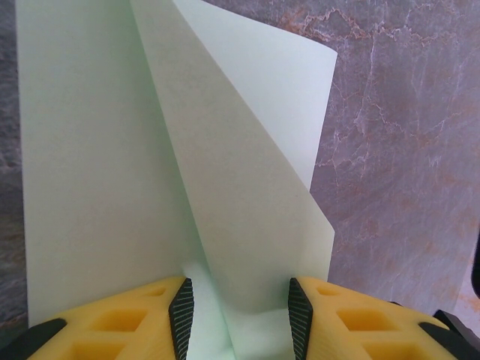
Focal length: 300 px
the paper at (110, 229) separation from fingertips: 1.8 in.
